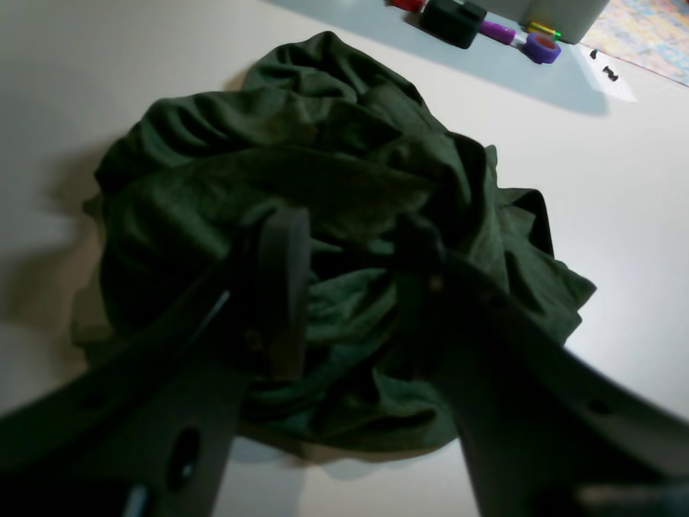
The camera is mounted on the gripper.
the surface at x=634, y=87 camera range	22.5 inches.
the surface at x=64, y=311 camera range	7.7 inches.
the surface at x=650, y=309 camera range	12.3 inches.
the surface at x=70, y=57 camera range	11.6 inches.
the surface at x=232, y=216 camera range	7.3 inches.
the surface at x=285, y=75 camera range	13.3 inches.
